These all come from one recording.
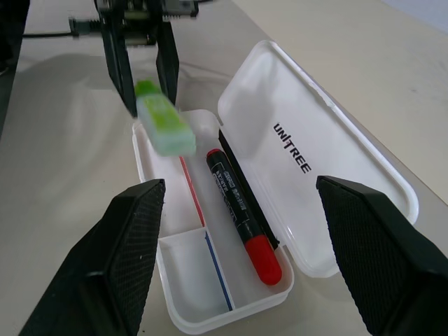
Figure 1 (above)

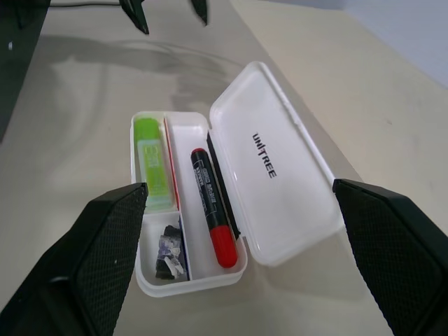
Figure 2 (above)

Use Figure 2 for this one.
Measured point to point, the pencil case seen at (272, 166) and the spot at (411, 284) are 0.180 meters apart.
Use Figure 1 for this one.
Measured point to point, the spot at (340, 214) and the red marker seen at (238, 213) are 0.151 meters apart.
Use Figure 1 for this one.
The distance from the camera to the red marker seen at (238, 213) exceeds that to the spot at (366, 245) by 0.163 meters.
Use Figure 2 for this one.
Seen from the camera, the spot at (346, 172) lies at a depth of 0.369 meters.
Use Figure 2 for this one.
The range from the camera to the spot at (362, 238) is 0.081 meters.
